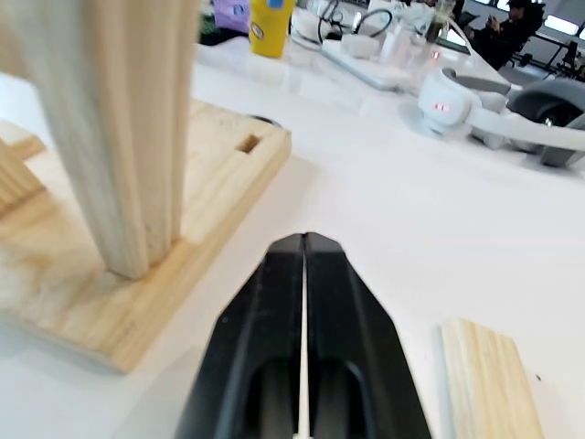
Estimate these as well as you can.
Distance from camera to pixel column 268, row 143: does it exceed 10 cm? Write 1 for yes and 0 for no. 1
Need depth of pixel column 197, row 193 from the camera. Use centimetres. 18.8
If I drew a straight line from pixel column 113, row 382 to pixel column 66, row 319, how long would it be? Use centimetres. 3.4
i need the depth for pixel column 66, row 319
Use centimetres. 11.9
